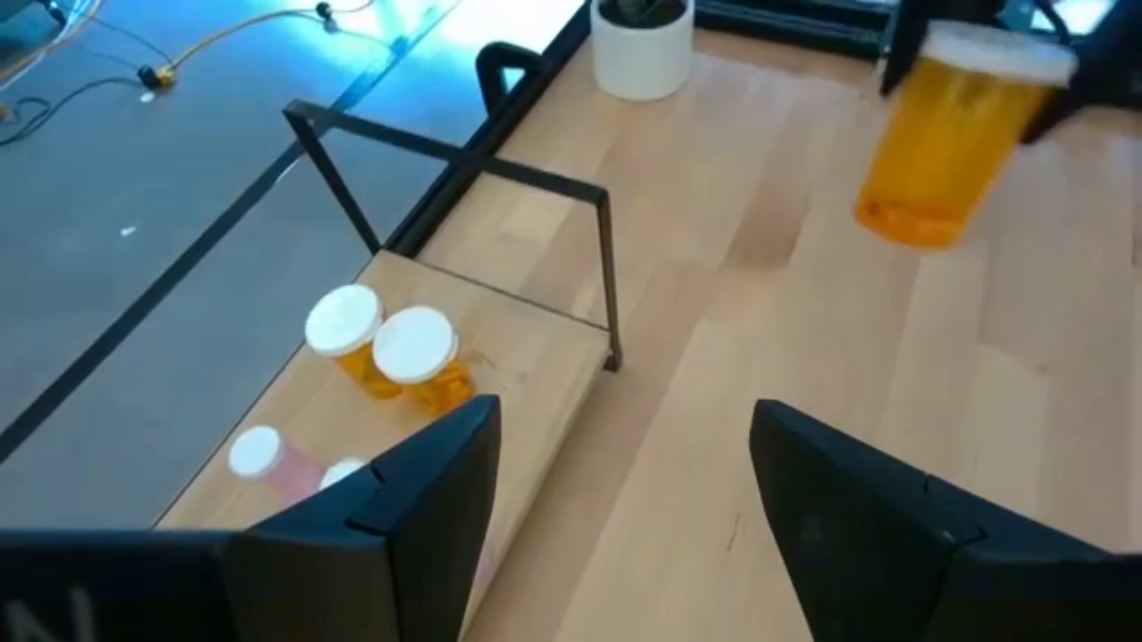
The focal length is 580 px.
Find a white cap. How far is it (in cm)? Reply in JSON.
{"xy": [343, 321], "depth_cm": 32.7}
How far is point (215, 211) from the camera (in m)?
1.783
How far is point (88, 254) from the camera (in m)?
1.733
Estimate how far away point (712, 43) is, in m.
0.633
